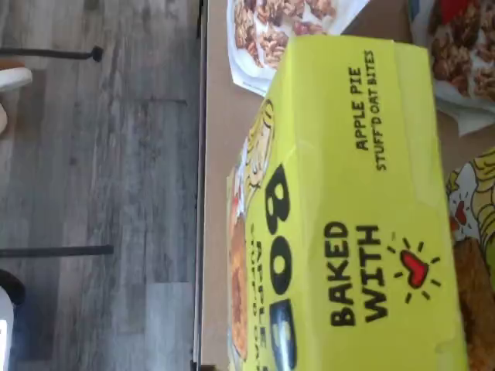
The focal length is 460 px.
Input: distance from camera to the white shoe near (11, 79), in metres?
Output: approx. 0.889 m
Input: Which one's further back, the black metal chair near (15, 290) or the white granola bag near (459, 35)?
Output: the black metal chair
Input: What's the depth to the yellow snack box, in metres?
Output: approx. 0.131 m
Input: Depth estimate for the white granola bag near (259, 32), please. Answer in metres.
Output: approx. 0.264 m
